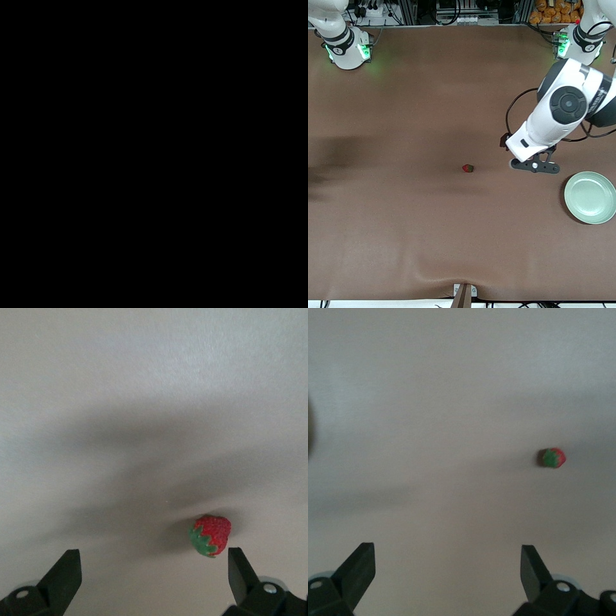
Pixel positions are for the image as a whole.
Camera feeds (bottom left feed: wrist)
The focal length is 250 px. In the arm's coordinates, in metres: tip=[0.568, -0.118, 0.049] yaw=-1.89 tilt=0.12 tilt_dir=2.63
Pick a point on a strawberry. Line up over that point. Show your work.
Strawberry: at (210, 535)
Spot straight below the gripper: (159, 516)
Offset right in the picture ~ 0.040 m
Offset up in the picture ~ -0.006 m
Picture right, in the arm's axes = (cos(yaw), sin(yaw)) = (cos(-1.89), sin(-1.89)) = (-0.314, -0.949)
Picture up, in the arm's axes = (-sin(yaw), cos(yaw)) = (0.949, -0.314)
Move = offset right * picture right + offset up * picture up = 0.040 * (-0.314, -0.949) + (-0.006) * (0.949, -0.314) = (-0.018, -0.036) m
Target = tip + move = (0.568, -0.118) + (-0.018, -0.036) = (0.550, -0.154) m
Length of the move = sqrt((-0.018)**2 + (-0.036)**2) = 0.040 m
Already lined up (within 0.02 m)? 0.040 >= 0.02, so no
